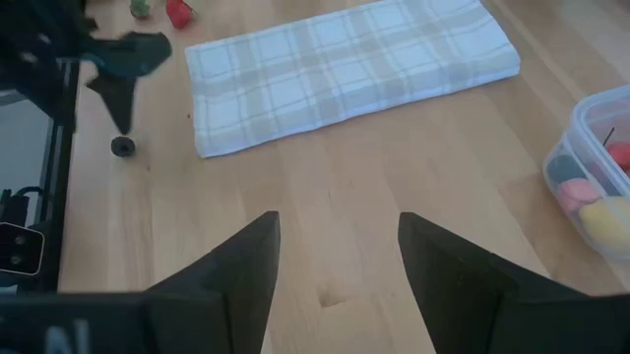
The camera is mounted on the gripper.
how much further forward from the jaw tips to the cloth @ x=316, y=72
Round it. Answer: 29 centimetres
Looking at the image, does the cloth @ x=316, y=72 sit to the right of the end effector? Answer: no
